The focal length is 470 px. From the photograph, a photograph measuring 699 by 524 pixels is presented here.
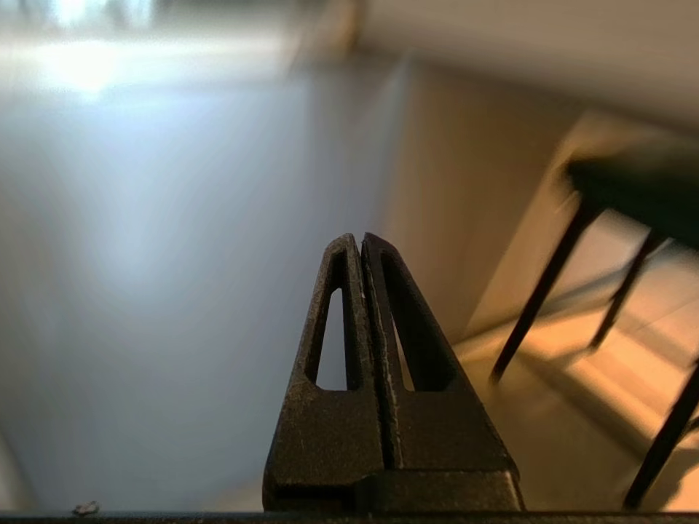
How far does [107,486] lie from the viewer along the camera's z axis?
73.8cm

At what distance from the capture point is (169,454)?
781 millimetres

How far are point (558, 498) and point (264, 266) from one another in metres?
0.85

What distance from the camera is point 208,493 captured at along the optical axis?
88.7 cm

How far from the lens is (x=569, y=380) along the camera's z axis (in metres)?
1.33

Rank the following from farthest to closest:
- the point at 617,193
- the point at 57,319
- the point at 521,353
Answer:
the point at 521,353 → the point at 617,193 → the point at 57,319

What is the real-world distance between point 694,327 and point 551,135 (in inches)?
40.48

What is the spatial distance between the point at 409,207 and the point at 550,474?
0.70 meters

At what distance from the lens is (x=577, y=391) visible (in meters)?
1.31

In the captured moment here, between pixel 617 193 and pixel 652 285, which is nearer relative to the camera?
pixel 617 193

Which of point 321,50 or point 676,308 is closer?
point 321,50

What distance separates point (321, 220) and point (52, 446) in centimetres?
51.6

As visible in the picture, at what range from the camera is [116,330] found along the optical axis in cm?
61.9

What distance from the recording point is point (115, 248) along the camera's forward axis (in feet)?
1.86

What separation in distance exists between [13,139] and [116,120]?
10.3 centimetres

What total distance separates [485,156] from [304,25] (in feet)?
1.82

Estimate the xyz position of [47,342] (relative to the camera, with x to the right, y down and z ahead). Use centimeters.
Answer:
(-38.6, 10.3, 57.3)

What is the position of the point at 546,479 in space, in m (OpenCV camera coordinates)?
(0.441, 0.489, 1.074)

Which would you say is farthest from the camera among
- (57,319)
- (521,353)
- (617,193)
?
(521,353)

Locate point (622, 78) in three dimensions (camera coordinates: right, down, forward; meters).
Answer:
(0.213, -0.144, 0.379)

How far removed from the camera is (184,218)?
1.977 ft

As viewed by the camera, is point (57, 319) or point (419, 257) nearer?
point (57, 319)

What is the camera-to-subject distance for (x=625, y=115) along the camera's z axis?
390 millimetres
